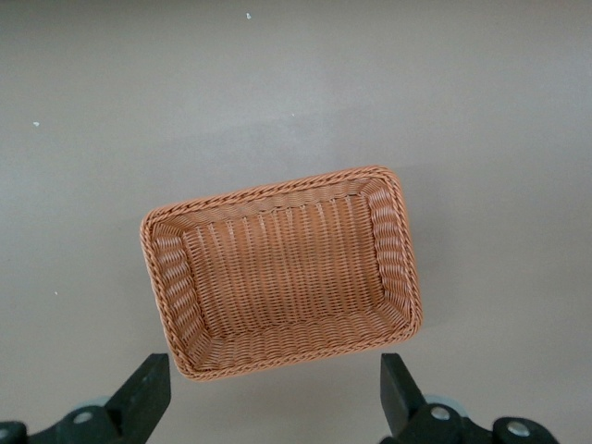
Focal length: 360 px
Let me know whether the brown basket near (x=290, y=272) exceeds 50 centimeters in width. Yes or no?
No
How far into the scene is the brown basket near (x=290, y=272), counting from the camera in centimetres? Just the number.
49.9
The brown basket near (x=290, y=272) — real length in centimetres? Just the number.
32.1
